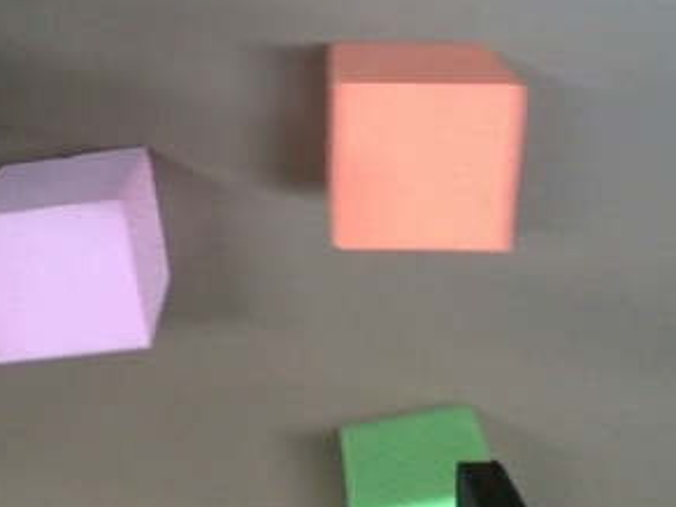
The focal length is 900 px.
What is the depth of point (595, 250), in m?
0.375
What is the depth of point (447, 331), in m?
0.389
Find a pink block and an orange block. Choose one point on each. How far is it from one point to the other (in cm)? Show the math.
Pink block: at (59, 238), depth ≈ 31.5 cm
Orange block: at (426, 115), depth ≈ 29.7 cm
Difference in the image plane ≈ 13.2 cm
Depth difference = 31.5 − 29.7 = 1.8 cm
Total distance = √(difference in the image plane² + depth difference²) = √(13.2² + 1.8²) = 13.3 cm
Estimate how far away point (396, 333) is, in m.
0.390
